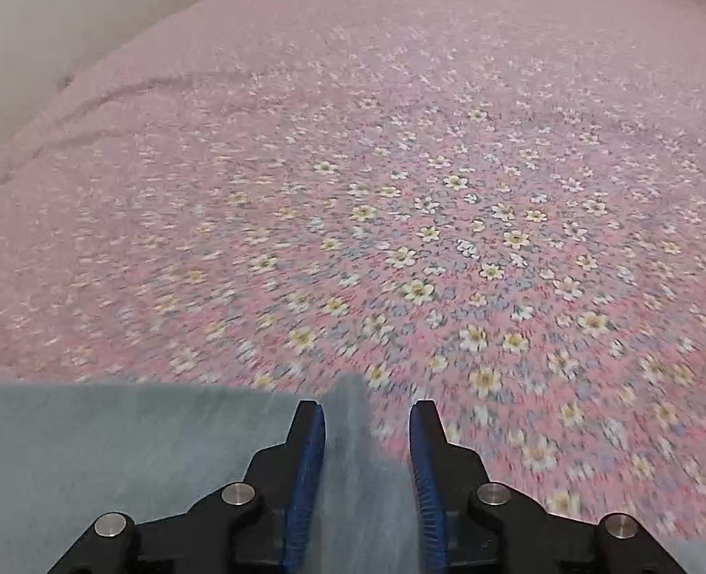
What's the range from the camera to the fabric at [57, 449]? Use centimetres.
about 13.1 cm
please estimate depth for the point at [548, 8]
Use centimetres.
about 37.2 cm
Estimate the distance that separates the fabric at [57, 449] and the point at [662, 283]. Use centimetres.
about 25.4 cm
